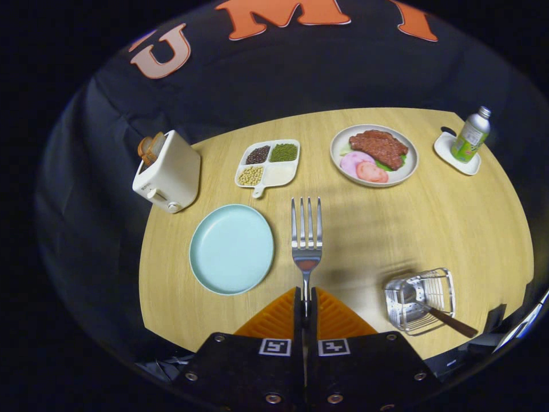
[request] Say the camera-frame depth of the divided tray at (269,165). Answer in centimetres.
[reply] 44.9 cm
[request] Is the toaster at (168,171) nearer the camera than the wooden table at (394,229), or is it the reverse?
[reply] The wooden table
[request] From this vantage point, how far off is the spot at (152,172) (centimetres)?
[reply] 36.6 cm
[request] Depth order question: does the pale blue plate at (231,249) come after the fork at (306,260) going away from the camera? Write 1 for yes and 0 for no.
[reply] 1
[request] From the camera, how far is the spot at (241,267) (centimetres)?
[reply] 34.8 cm
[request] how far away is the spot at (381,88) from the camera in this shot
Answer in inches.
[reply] 17.3 in
